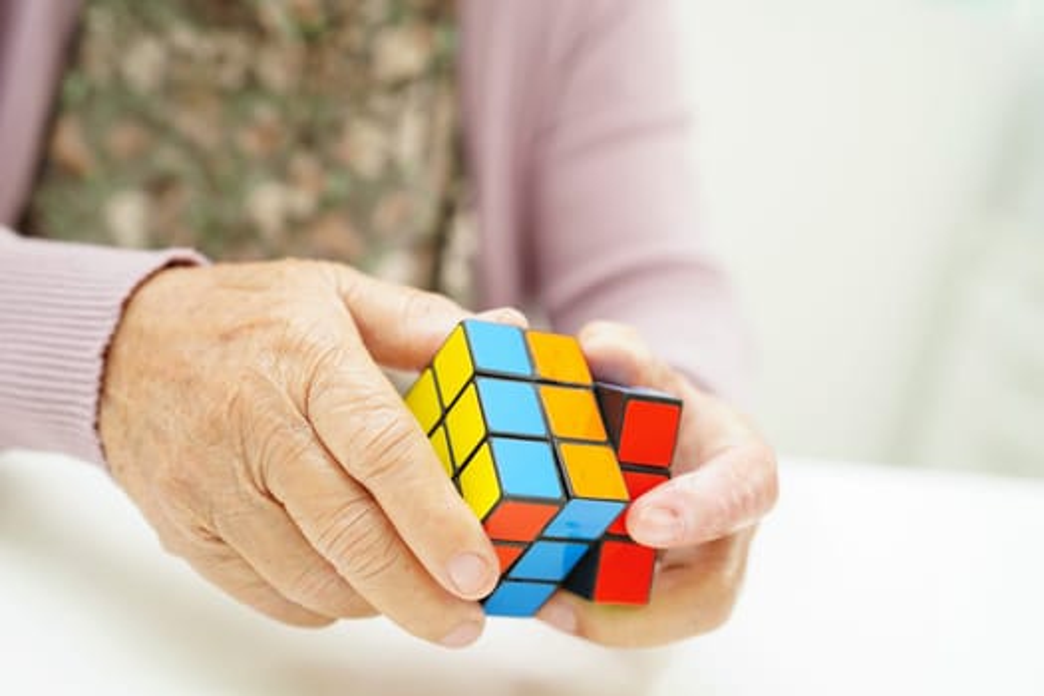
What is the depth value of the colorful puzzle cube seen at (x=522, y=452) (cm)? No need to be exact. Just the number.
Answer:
41
